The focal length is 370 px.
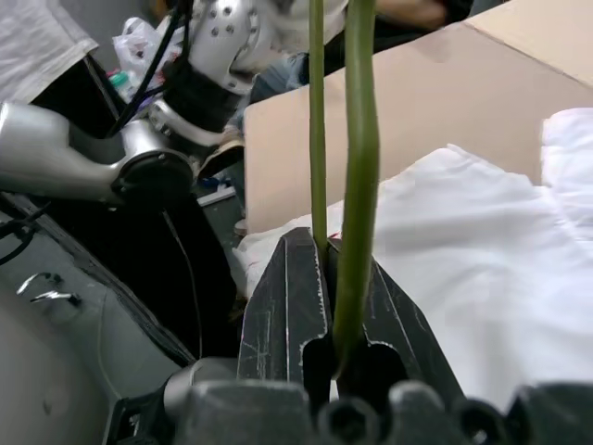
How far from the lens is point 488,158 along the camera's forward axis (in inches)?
13.19

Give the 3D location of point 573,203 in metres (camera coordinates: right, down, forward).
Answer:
(0.204, -0.013, 0.265)

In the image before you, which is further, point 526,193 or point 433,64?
point 433,64

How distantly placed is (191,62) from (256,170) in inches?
7.83

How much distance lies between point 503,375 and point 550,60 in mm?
382

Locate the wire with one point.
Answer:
(359, 139)

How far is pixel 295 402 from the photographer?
45mm

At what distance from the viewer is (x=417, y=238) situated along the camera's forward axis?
0.300m

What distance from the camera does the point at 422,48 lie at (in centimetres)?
55.9

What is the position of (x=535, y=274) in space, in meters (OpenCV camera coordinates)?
(0.160, 0.035, 0.240)

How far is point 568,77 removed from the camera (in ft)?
1.252

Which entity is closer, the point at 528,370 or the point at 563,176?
the point at 528,370

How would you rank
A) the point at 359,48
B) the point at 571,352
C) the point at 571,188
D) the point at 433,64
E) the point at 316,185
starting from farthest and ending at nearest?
the point at 433,64 > the point at 571,188 > the point at 571,352 > the point at 316,185 > the point at 359,48

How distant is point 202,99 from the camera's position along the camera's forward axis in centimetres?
28.9

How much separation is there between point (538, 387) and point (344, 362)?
28 mm

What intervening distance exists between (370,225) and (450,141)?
1.188ft

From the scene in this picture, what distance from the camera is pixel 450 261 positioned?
0.273m

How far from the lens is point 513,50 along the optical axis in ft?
1.504
